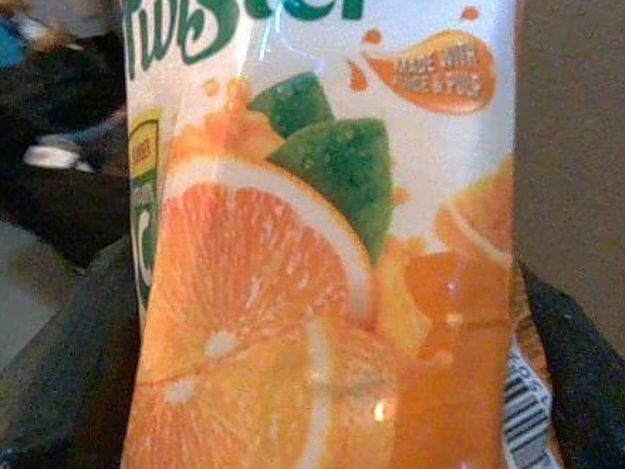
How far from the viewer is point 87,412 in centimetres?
6.0

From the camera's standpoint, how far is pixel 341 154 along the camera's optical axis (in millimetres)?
60

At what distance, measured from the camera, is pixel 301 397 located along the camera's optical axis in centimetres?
5.9

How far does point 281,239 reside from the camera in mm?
60

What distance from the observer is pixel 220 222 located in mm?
60

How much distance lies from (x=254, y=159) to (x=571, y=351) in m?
0.045

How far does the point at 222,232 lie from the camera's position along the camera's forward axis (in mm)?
60

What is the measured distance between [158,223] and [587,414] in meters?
0.052

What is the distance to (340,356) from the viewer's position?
5.9 cm

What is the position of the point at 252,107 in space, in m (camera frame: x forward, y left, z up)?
(0.060, 0.006, 0.013)

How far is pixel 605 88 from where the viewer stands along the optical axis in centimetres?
53.4

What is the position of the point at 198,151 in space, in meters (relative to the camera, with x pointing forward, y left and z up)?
(0.062, 0.012, 0.009)

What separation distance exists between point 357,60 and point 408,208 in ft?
0.053

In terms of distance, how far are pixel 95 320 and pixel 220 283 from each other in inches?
0.77

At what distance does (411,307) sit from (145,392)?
0.096 feet

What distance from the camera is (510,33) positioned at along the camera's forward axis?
61mm

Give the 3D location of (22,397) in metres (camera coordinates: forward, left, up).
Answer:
(0.060, 0.031, -0.017)

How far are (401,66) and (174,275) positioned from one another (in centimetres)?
3.3
